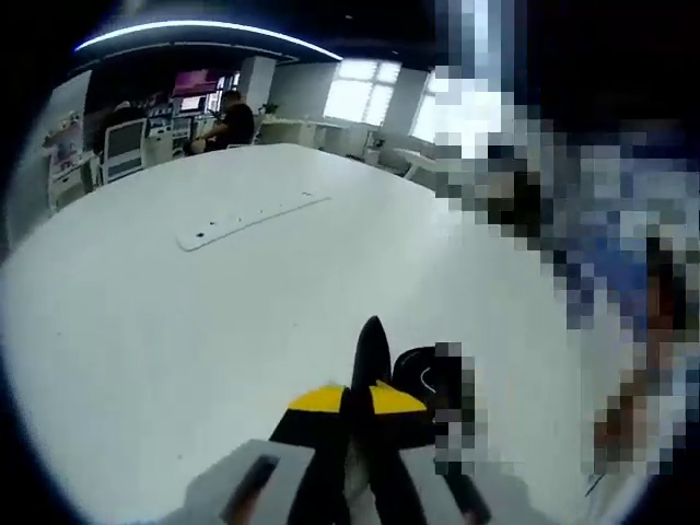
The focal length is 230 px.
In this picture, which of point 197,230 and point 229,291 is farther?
point 197,230

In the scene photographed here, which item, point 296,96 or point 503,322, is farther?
point 296,96

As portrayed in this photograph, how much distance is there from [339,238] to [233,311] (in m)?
0.18

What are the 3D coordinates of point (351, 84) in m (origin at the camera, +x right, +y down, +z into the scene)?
(-0.086, -4.065, 3.606)

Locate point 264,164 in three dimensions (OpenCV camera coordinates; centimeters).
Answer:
(-26.3, -32.5, 57.0)

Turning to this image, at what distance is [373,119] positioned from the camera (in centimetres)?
387.0

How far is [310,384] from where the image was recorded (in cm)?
15.4

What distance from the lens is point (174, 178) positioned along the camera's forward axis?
399mm

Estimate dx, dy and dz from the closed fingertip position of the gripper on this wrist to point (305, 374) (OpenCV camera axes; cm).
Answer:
(-3.5, 2.2, 3.5)

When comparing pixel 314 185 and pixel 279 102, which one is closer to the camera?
pixel 314 185

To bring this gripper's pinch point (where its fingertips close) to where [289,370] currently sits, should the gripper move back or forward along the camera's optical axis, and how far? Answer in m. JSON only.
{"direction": "forward", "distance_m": 0.035}

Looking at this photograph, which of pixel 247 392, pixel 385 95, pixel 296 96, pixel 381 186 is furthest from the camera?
pixel 296 96

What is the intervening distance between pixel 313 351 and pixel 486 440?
166 mm

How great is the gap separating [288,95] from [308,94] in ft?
2.07

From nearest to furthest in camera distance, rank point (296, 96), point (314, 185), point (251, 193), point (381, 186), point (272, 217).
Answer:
1. point (272, 217)
2. point (251, 193)
3. point (314, 185)
4. point (381, 186)
5. point (296, 96)

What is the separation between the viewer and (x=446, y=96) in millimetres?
3023

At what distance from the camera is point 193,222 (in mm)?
276

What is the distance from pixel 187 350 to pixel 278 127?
13.780 ft

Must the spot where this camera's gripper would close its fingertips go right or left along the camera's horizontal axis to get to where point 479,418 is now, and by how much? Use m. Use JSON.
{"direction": "right", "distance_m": 0.106}

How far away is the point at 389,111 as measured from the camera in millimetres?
3640

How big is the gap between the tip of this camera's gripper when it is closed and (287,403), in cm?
5.9

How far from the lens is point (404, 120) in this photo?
3638 millimetres

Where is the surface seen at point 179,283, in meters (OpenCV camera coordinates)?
(-0.182, 0.006, 0.188)

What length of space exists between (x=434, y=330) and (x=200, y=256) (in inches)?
10.82

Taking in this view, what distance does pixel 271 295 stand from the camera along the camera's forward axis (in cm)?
21.1

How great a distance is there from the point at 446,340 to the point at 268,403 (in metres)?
0.17

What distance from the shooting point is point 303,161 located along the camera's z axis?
0.67 m
